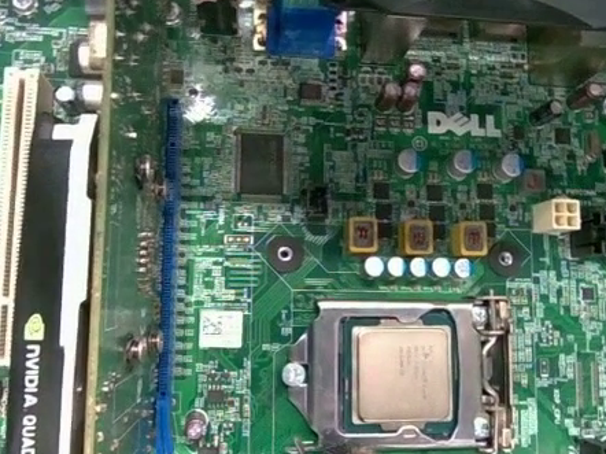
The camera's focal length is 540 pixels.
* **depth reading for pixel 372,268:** 0.17 m
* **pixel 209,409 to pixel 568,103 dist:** 0.16 m
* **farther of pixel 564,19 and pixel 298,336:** pixel 298,336
